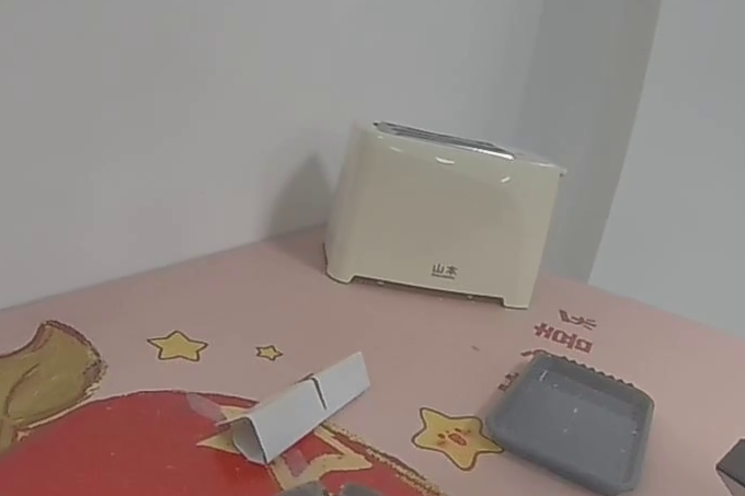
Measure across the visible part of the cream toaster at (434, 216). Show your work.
Actual size ≈ 22.6 cm
Endpoints: (337, 196), (546, 239)
Size in pixels = √((546 − 337)² + (239 − 196)²) = 213 px
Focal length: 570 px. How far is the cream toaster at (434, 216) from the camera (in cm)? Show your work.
Distance = focal length × actual size ÷ size in pixels = 570 × 22.6 ÷ 213 = 60.5 cm
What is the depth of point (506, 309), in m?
0.593
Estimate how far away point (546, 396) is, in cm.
41.0
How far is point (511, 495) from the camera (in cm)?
30.2
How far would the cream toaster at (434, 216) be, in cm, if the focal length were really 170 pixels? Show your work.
Distance = focal length × actual size ÷ size in pixels = 170 × 22.6 ÷ 213 = 18.0 cm
